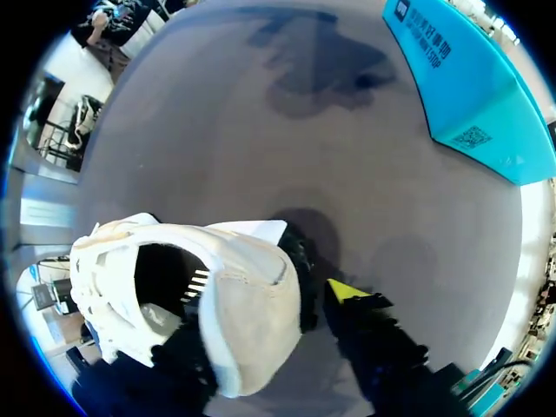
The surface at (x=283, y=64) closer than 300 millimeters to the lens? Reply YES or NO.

YES.

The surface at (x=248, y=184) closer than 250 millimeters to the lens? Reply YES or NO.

YES.

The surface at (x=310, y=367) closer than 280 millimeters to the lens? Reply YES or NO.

YES.

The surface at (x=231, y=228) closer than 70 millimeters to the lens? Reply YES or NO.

NO.

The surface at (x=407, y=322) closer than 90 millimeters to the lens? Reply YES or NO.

NO.

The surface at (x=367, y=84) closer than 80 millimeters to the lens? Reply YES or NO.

NO.

